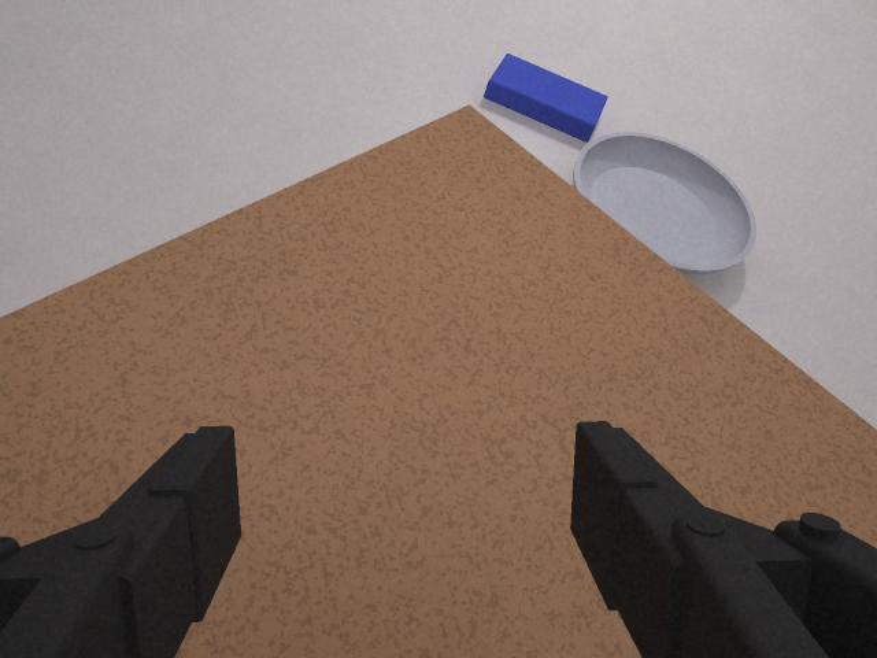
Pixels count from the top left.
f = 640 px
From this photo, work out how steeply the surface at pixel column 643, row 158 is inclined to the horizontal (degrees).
38
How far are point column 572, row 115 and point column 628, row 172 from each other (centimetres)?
4.2
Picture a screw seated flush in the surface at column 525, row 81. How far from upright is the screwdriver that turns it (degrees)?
0
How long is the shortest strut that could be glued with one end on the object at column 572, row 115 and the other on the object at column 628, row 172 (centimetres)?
1.2
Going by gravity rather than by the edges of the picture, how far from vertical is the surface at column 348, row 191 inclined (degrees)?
90
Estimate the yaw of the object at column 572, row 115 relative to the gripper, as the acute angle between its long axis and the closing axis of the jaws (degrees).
24
